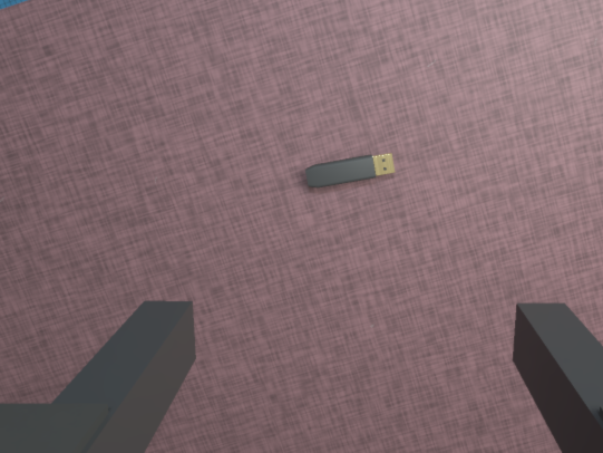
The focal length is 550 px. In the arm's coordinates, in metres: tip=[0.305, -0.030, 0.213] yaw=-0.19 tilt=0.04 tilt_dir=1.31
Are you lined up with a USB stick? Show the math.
USB stick: pixel (349, 170)
Where the gripper would land: (354, 191)
Gap right in the image ~ -0.003 m
Gap up in the image ~ 0.016 m
Image right, in the arm's axes = (cos(yaw), sin(yaw)) = (cos(-0.19), sin(-0.19)) = (0.982, -0.189)
Image up, in the arm's axes = (-sin(yaw), cos(yaw)) = (0.189, 0.982)
Move = gap right * image right + gap up * image up = -0.003 * (0.982, -0.189) + 0.016 * (0.189, 0.982) = (0.000, 0.016) m
Goal = tip + move = (0.305, -0.030) + (0.000, 0.016) = (0.305, -0.014) m
Distance to move = sqrt(0.000**2 + 0.016**2) = 0.016 m
Lined up (within 0.02 m)? 0.016 < 0.02, so yes
